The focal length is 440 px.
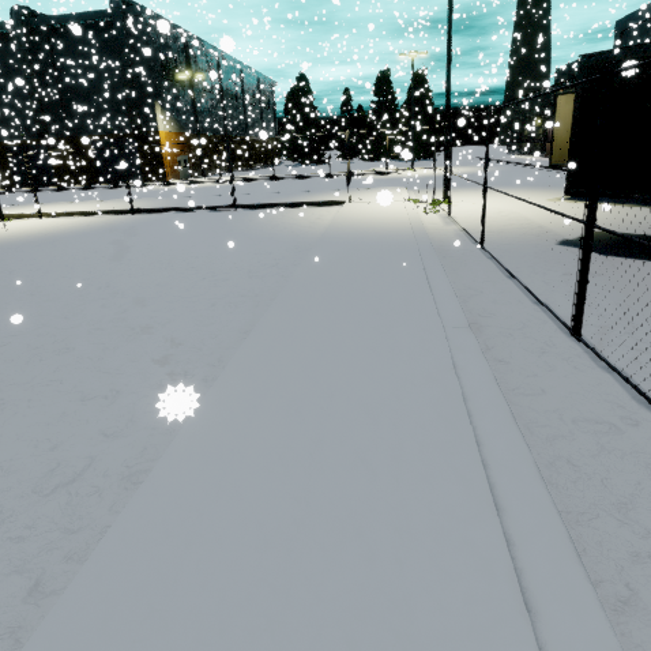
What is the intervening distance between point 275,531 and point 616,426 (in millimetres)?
3025

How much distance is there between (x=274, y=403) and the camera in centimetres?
420

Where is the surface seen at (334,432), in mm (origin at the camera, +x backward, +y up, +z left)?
(-3758, -878, -74)

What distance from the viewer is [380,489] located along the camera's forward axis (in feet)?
10.3

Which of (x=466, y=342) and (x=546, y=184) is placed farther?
(x=546, y=184)

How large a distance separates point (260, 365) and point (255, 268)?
4973 mm

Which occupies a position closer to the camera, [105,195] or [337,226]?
[337,226]

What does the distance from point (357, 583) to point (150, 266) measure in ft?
30.8

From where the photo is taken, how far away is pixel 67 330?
672cm

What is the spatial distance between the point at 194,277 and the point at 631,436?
788 cm

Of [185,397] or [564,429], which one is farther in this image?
[564,429]

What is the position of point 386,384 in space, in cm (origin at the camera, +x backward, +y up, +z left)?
(-441, -57, -60)

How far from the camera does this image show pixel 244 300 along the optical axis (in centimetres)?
758

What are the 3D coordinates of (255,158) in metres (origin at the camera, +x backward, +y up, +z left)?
(-73.91, 29.45, 12.30)

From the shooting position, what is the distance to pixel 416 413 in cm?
395

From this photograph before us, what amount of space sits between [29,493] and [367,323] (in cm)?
397

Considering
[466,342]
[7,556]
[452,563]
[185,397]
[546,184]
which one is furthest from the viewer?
[546,184]

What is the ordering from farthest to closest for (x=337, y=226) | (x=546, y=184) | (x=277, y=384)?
(x=546, y=184), (x=337, y=226), (x=277, y=384)

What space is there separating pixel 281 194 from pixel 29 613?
23242mm

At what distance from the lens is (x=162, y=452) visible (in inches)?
152

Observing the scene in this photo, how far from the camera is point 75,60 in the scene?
40.3 metres

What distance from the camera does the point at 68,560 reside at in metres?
2.94

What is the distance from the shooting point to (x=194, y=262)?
10.5 metres
